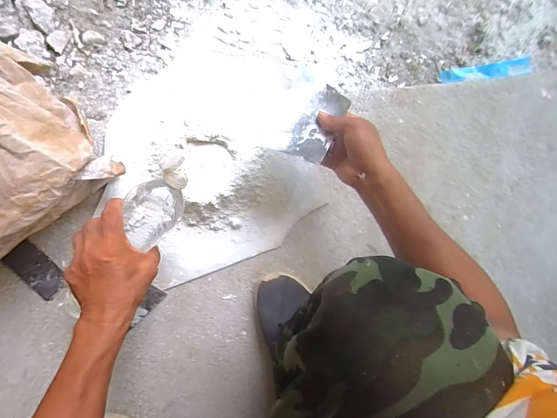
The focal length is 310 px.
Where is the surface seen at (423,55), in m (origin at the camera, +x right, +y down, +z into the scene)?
(0.389, -0.411, 0.836)

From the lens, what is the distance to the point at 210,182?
1.703 ft

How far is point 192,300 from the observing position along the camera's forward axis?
0.57m

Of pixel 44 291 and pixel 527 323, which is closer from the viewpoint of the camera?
pixel 44 291

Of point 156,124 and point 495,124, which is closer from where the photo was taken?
point 156,124

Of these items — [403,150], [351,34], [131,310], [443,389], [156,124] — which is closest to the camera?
[443,389]

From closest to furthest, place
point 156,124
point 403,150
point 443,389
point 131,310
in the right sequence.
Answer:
point 443,389 < point 131,310 < point 156,124 < point 403,150

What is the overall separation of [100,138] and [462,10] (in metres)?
0.95

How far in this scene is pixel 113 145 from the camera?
1.758 feet

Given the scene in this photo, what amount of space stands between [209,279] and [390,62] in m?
0.72

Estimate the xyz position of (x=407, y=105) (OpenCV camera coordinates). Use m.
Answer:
(0.246, -0.196, 0.592)

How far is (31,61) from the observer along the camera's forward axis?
1.362 feet

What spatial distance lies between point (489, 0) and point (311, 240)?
2.797 ft

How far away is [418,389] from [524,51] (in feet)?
3.46

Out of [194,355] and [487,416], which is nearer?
[487,416]

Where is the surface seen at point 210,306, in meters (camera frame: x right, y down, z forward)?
(-0.124, 0.179, 0.573)

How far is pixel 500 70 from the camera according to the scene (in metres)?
0.82

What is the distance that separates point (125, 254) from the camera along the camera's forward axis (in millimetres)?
370

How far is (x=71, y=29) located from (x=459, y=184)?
3.158 ft

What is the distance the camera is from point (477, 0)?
0.84 meters

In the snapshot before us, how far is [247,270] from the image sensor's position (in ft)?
1.89

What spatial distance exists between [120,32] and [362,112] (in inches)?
25.37

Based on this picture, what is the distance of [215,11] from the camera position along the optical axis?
78.3 cm
